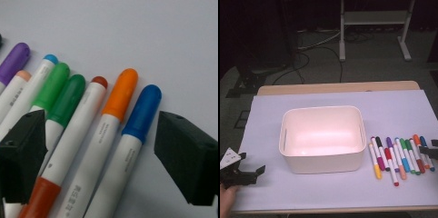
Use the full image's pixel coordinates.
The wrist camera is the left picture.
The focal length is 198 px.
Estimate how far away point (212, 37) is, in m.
0.184
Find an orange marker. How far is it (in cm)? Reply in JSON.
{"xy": [107, 126], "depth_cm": 14.3}
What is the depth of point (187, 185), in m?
0.075
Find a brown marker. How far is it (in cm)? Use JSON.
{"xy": [68, 150], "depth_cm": 14.0}
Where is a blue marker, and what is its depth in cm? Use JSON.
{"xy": [133, 132], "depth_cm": 13.8}
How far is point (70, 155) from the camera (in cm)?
14.0
